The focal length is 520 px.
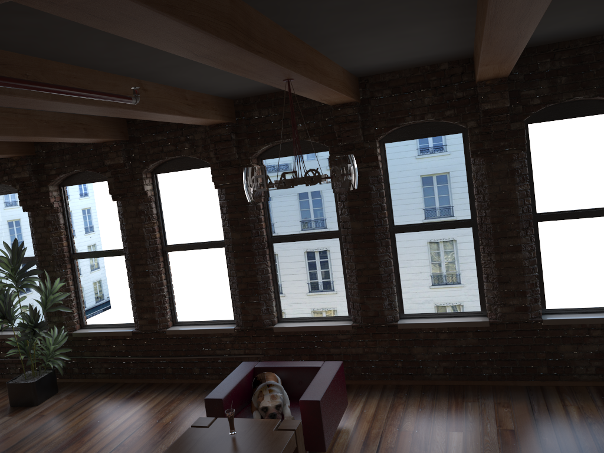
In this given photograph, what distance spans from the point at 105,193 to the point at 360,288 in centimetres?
363

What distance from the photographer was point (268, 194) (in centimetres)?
338

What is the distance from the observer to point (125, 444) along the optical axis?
5.20m

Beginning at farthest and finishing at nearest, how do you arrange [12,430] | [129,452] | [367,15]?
1. [12,430]
2. [129,452]
3. [367,15]

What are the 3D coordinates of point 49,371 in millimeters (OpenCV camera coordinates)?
(-3282, 2207, 6801)

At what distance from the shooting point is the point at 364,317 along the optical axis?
19.2 ft

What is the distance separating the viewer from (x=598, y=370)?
204 inches

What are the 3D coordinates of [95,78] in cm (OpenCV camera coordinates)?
(-149, -89, 378)

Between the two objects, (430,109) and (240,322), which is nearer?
(430,109)

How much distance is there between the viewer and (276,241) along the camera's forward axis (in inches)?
246

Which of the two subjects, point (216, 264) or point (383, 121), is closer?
point (383, 121)

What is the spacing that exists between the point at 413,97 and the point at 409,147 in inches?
22.8

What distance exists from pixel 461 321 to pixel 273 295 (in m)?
2.17

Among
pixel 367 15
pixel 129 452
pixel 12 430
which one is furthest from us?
pixel 12 430

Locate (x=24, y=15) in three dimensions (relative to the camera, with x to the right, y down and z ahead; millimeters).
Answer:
(-1337, -900, 2518)

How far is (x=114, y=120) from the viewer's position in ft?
20.5

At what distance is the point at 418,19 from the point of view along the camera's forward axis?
3.51 meters

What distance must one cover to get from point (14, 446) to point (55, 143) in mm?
3605

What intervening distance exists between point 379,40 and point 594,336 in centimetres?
363

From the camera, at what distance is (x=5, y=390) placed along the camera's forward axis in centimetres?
715

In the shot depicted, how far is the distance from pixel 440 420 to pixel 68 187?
5.49 metres

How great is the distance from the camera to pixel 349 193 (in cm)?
576

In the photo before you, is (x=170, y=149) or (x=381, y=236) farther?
(x=170, y=149)
